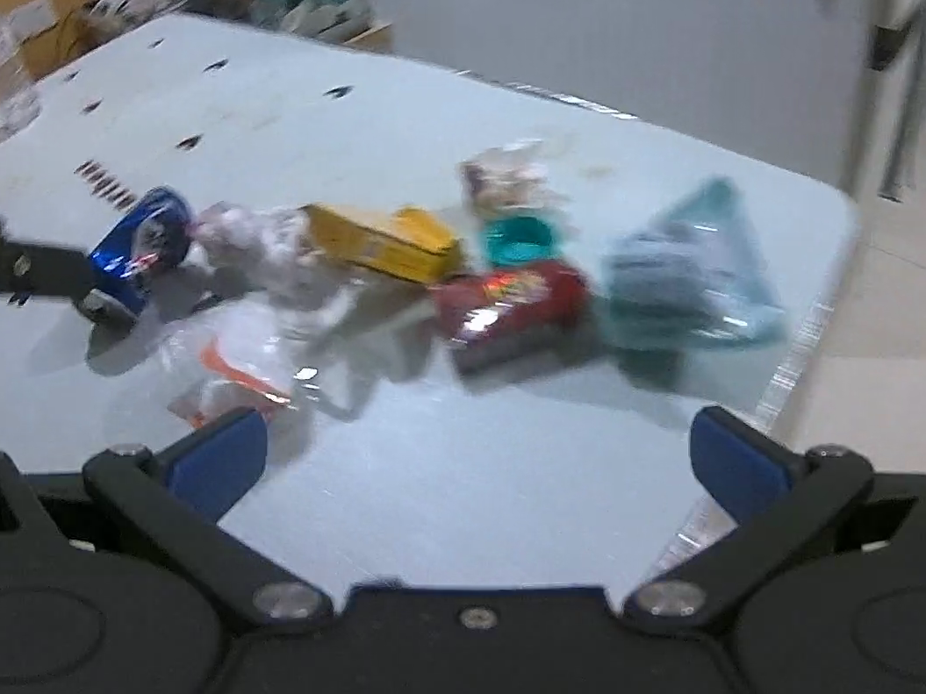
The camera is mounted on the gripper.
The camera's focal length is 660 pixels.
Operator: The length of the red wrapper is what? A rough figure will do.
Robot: 3 inches.
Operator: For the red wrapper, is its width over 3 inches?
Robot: No.
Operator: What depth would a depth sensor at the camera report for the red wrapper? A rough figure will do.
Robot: 14 inches.
